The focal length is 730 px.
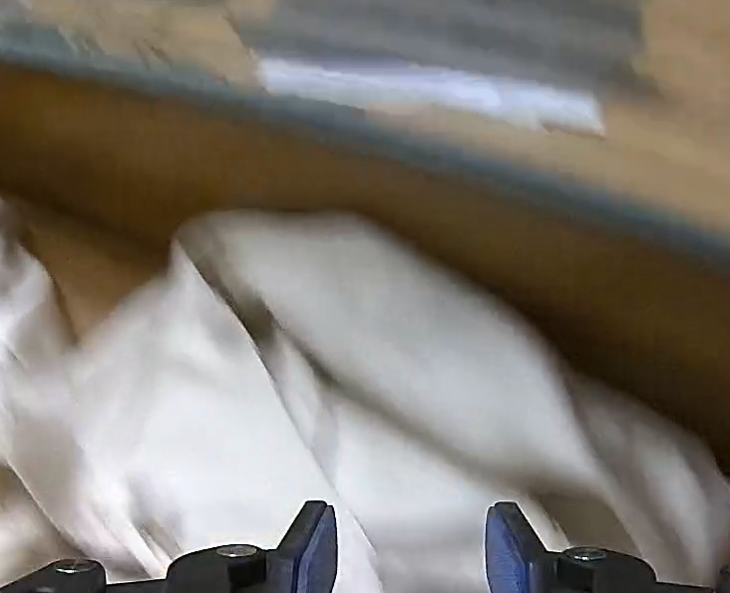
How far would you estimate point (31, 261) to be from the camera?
1.463 ft

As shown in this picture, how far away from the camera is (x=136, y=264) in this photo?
43.9cm

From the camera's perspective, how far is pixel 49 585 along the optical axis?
82 mm

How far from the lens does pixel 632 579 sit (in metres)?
0.08

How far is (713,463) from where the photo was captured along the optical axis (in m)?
0.30

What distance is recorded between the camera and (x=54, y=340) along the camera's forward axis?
394mm

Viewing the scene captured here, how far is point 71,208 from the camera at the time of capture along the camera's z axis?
0.48 m

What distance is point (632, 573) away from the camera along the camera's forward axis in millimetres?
86
